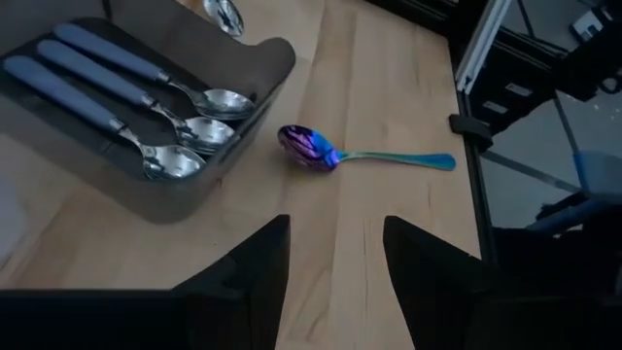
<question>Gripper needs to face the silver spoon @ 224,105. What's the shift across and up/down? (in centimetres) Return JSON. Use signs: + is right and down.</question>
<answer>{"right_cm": -8.1, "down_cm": -2.5}</answer>
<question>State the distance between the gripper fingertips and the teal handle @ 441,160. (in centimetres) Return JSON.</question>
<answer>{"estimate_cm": 26.1}</answer>
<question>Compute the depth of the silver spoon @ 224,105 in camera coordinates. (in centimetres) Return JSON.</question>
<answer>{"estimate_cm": 24.7}</answer>
